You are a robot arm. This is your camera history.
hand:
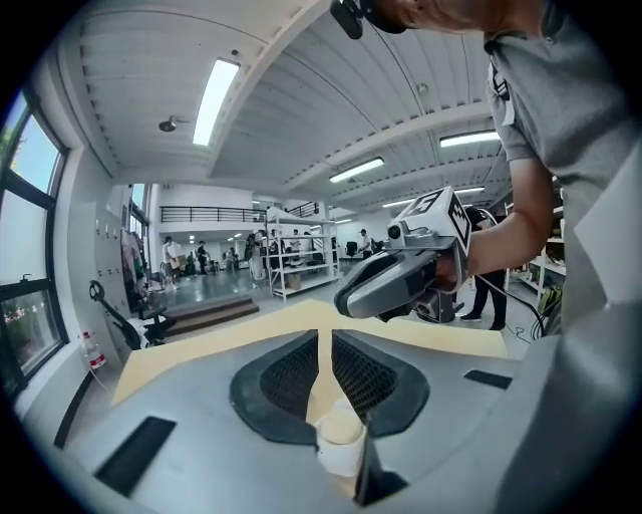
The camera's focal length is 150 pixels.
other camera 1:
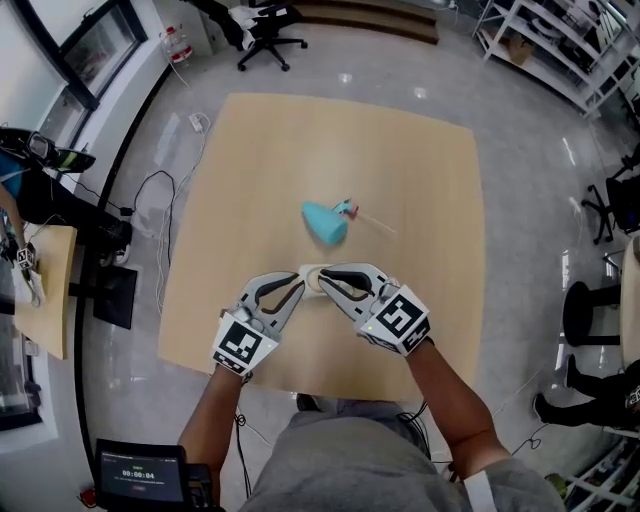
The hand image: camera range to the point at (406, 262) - 5.6 inches.
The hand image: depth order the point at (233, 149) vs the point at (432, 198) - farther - The point at (233, 149).
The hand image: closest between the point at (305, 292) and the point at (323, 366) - The point at (323, 366).
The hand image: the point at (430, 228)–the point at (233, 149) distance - 115.1 inches.
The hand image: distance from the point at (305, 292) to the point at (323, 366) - 129.3 inches.
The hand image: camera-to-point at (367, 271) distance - 7.3 inches.
